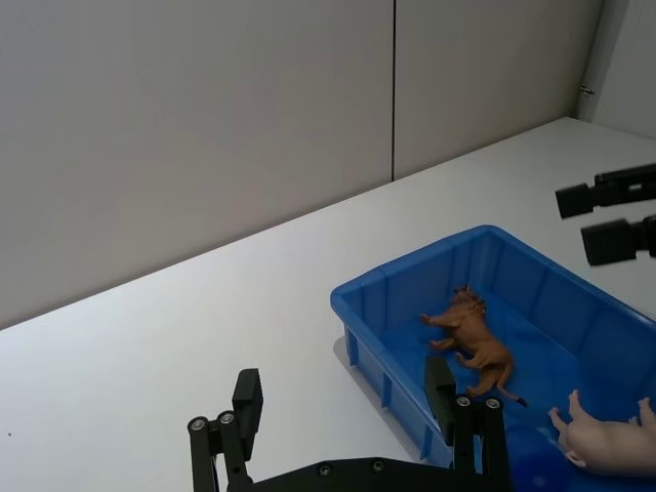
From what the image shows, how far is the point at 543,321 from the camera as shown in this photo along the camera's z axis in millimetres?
352

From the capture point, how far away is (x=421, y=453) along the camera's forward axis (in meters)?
0.278

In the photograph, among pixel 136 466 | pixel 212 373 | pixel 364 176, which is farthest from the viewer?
pixel 364 176

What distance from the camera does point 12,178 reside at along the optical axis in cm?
36.1

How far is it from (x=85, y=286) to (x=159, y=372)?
161 mm

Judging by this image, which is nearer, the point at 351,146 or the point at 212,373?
the point at 212,373

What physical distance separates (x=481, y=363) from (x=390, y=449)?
0.315ft

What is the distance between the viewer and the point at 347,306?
30.7 cm

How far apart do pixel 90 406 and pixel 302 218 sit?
0.314 meters

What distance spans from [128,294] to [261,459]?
0.246 meters

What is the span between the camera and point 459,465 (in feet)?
0.462

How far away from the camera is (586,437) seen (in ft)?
0.831

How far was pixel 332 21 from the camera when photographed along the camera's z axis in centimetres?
45.2

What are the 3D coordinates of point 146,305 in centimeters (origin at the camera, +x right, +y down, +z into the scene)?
(-19.3, 6.8, 42.2)

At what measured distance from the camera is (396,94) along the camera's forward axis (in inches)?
21.55

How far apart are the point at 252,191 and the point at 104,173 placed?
16.4 cm

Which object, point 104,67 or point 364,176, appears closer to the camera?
point 104,67

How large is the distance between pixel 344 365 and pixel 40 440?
0.245 m

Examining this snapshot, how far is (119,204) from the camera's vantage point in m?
0.423

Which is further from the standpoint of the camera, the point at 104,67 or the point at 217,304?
the point at 217,304

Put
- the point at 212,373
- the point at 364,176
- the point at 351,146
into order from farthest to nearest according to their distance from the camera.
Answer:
the point at 364,176, the point at 351,146, the point at 212,373

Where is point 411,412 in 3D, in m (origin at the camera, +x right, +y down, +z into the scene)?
(0.055, 0.116, 0.271)

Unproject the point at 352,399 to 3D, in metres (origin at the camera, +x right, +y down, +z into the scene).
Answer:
(0.018, 0.128, 0.325)
